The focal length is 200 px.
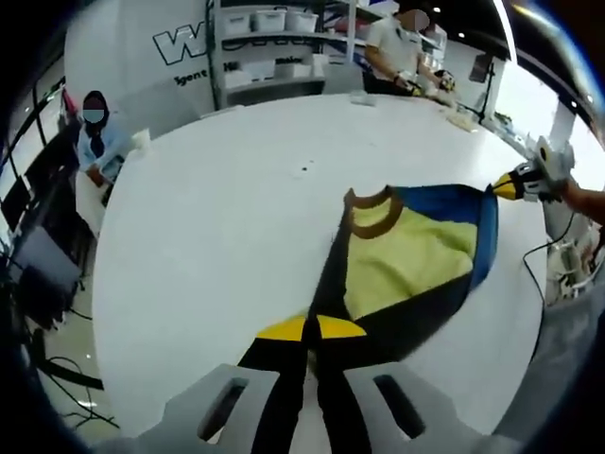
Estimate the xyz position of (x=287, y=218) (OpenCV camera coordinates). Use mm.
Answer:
(-28, -13, 300)

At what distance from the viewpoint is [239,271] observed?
9.44 inches

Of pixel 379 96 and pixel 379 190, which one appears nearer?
pixel 379 190

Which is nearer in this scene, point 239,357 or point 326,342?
point 326,342

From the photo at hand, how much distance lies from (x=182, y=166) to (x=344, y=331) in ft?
1.623

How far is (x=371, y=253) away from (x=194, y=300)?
0.744 feet

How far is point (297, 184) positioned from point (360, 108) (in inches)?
25.07

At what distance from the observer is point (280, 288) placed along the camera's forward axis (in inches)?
8.95

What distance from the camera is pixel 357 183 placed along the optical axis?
360mm

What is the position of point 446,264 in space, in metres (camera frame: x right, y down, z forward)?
(0.180, 0.048, 0.209)

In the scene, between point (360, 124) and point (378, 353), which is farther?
point (360, 124)

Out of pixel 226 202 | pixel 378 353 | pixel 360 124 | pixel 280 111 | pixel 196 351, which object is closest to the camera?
pixel 378 353

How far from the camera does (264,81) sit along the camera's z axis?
156.8cm

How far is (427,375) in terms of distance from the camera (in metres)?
0.150

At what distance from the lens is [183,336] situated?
0.581 ft

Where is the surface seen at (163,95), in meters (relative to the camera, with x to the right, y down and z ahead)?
(-0.749, -0.688, 0.675)

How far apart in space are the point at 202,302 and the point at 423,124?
97.6 centimetres

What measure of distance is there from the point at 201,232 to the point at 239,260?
8.6 centimetres

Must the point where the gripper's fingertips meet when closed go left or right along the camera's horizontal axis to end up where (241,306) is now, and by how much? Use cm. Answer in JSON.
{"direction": "left", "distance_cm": 7.2}

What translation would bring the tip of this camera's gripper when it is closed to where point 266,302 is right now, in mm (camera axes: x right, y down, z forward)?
(-44, 36, 92)

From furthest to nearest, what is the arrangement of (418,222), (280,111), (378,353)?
(280,111) → (418,222) → (378,353)

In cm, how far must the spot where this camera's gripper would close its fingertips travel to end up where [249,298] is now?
11.8

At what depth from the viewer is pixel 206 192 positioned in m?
0.341

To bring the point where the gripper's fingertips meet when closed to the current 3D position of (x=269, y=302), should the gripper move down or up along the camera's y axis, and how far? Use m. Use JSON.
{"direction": "down", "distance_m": 0.036}

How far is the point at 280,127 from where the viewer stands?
545mm

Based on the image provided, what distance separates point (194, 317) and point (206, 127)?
0.651 meters

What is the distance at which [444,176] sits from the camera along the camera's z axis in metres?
0.407
